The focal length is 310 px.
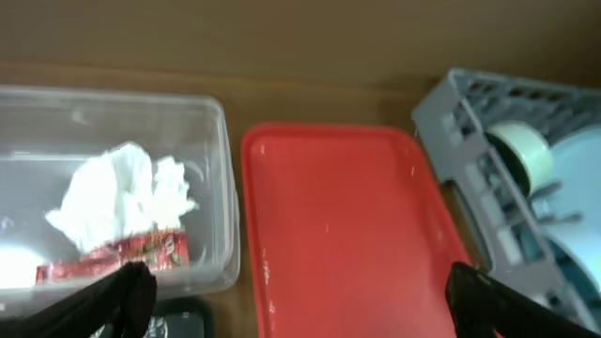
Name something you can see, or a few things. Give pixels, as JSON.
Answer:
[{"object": "clear tub", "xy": [212, 141]}]

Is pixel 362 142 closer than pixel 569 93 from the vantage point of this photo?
Yes

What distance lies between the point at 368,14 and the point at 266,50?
0.166 metres

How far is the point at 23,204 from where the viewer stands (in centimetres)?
31.7

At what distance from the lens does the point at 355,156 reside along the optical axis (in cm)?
48.0

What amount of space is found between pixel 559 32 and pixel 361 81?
0.387m

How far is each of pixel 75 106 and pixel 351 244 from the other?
13.63 inches

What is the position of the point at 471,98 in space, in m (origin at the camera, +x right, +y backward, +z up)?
(0.320, -0.569, 0.135)

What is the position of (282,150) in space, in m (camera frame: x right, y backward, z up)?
(-0.028, -0.448, 0.029)

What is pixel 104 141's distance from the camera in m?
0.348

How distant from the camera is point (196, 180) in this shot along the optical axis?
0.380 metres

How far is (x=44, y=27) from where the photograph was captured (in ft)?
1.267

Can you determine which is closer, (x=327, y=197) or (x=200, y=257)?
(x=200, y=257)

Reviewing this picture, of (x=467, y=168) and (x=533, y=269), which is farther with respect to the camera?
(x=467, y=168)

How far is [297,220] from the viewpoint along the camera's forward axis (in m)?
0.397

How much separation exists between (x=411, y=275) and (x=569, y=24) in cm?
56.7

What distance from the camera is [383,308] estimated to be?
0.365 m

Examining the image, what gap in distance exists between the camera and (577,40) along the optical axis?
60.2 cm
